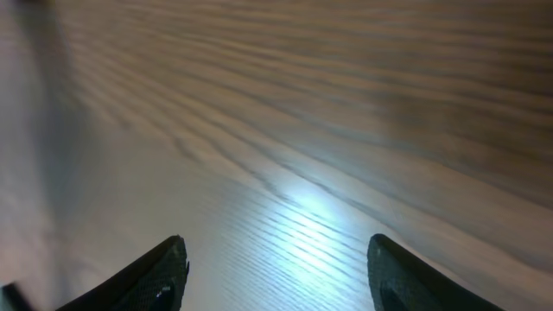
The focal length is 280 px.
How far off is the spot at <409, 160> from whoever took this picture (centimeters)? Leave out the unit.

13.7

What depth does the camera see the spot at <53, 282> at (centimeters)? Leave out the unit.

41.6

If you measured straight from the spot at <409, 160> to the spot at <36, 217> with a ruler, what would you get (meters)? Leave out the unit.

0.520

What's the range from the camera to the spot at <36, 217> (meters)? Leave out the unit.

0.420

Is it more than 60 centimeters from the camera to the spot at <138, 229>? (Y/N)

N

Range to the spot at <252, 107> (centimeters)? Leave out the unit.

18.3

